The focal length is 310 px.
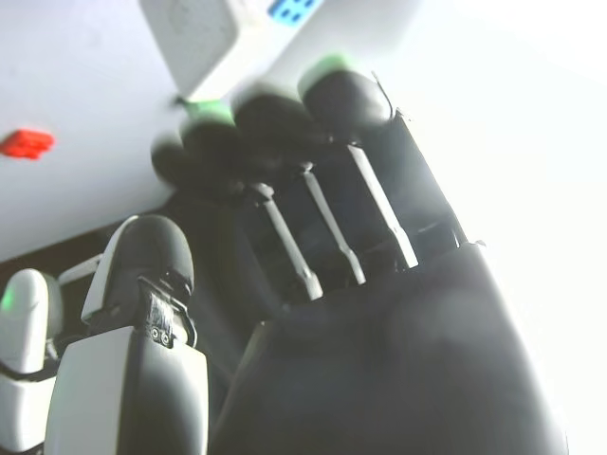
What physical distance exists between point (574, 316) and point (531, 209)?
0.789ft

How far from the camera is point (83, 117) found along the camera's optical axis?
0.292 metres

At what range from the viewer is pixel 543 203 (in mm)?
539

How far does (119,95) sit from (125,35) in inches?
2.93

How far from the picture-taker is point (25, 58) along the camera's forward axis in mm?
204

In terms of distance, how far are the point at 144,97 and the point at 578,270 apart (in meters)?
0.737

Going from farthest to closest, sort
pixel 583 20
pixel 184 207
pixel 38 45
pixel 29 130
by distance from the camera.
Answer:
pixel 184 207 → pixel 583 20 → pixel 29 130 → pixel 38 45

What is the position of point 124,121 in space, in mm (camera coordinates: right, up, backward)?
(-217, 127, -338)

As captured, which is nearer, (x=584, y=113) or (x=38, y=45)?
(x=38, y=45)

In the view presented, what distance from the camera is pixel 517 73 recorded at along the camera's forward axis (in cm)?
47.1

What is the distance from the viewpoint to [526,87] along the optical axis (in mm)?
477

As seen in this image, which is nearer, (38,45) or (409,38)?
(38,45)

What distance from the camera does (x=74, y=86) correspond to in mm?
252

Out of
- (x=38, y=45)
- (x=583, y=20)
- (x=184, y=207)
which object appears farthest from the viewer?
(x=184, y=207)

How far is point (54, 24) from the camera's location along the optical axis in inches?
7.69

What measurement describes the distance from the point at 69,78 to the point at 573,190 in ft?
2.285

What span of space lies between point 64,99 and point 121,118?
0.070 m

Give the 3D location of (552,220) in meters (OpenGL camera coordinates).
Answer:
(0.414, 0.028, -0.546)

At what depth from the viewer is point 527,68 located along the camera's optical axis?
466mm

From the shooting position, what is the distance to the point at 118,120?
0.329m

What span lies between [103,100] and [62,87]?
44mm

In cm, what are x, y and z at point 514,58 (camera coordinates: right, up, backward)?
(29.4, 27.1, -46.2)

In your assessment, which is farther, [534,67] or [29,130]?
[534,67]
